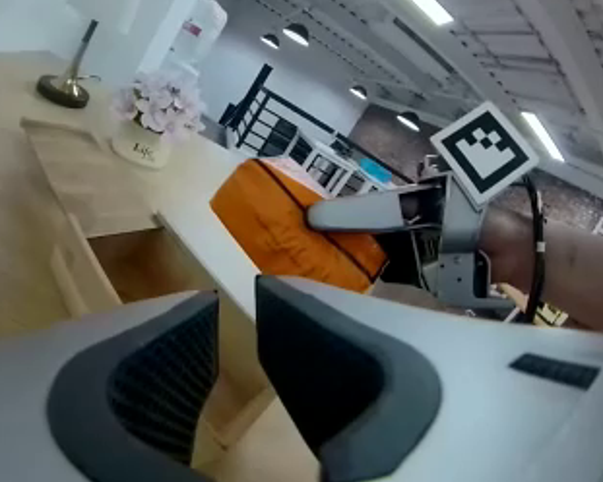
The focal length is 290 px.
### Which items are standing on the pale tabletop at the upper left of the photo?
A flower pot and a dark-based metal stand

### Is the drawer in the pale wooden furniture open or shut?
Open

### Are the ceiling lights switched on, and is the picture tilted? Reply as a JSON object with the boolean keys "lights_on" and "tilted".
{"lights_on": true, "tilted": true}

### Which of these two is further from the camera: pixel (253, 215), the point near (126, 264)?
The point near (126, 264)

